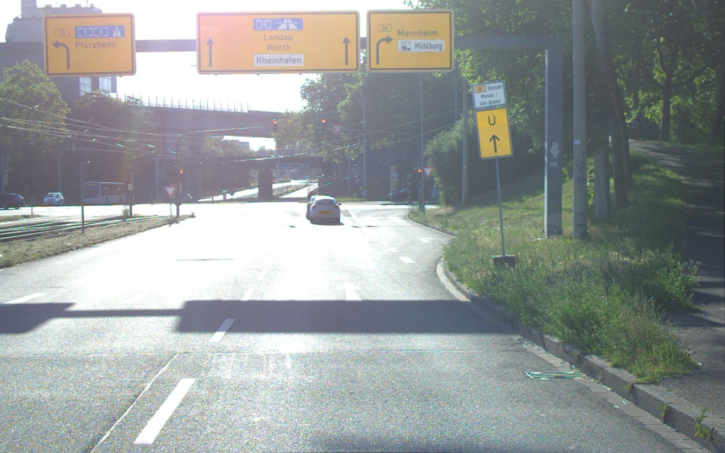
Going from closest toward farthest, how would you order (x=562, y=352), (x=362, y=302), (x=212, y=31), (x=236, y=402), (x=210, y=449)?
1. (x=210, y=449)
2. (x=236, y=402)
3. (x=562, y=352)
4. (x=362, y=302)
5. (x=212, y=31)

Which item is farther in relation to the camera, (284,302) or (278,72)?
(278,72)

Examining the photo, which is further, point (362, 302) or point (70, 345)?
point (362, 302)

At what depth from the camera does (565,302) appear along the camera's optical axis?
14243mm

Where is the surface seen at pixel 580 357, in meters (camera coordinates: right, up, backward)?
(2.07, -1.27, -12.19)

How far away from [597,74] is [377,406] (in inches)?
1200

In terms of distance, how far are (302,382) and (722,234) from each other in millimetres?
24269

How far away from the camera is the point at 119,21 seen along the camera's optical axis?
3562cm

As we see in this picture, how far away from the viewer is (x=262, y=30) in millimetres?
35695

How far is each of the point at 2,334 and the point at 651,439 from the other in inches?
355

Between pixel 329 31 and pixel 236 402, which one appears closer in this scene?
pixel 236 402

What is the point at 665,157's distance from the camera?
71.9m

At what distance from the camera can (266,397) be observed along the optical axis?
10.1 meters

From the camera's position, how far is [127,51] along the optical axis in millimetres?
35673

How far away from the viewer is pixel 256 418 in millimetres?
9094

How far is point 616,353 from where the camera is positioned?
11667mm

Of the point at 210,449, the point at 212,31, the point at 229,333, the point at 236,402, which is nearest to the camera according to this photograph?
the point at 210,449

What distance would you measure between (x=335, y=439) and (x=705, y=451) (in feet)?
7.65

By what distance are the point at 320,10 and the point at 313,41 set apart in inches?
34.8

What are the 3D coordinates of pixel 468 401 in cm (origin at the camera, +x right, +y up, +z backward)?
(84, -138, -999)

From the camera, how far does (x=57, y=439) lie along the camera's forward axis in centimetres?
845

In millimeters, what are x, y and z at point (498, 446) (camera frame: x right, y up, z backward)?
(874, -1407, -8161)

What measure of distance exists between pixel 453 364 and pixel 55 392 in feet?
12.9
